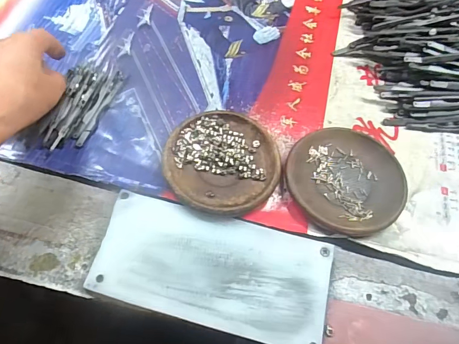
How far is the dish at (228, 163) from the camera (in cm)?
36.5
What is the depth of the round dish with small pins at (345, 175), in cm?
36.4
